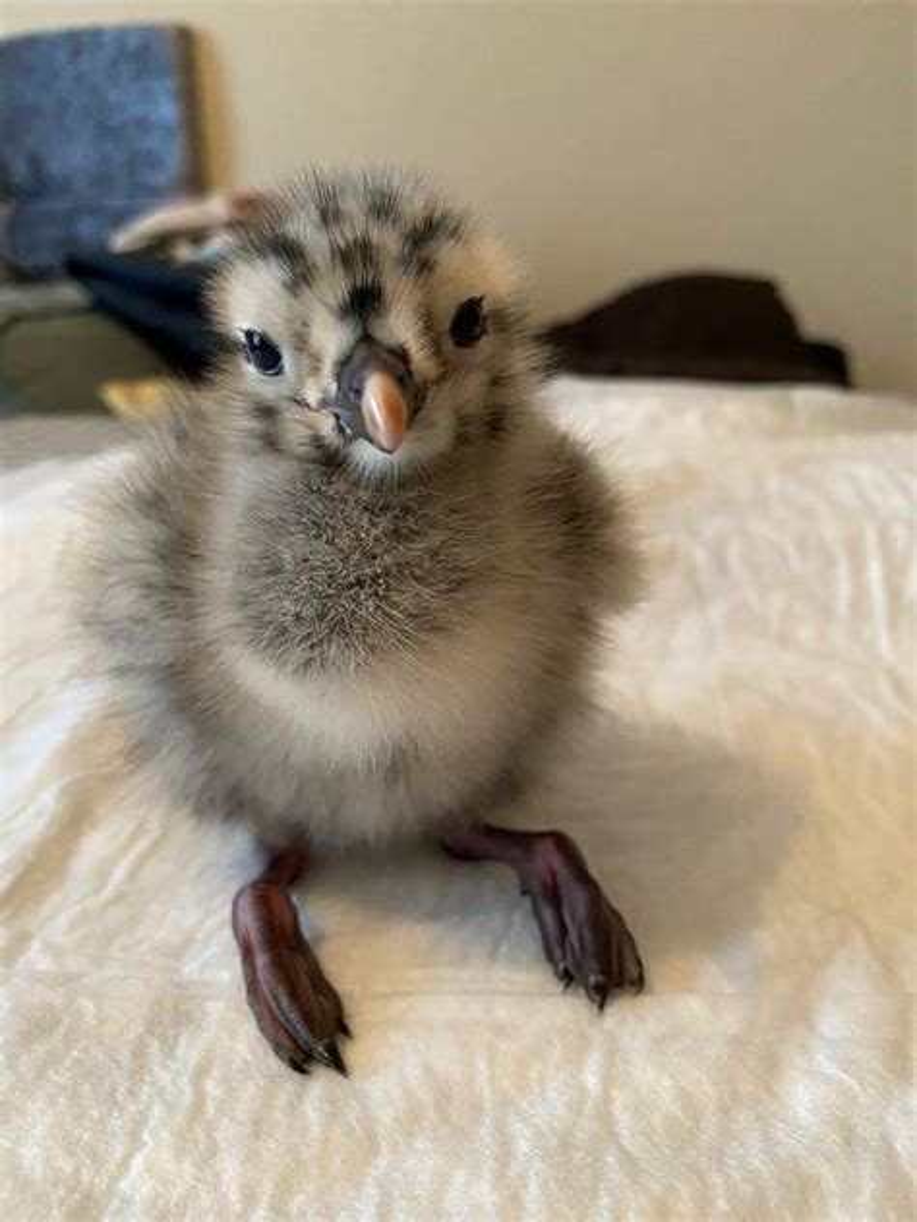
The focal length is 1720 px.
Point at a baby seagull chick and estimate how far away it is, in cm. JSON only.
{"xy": [362, 575], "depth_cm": 22.5}
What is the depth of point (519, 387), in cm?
24.5
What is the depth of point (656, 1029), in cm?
23.6
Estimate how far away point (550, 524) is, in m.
0.24
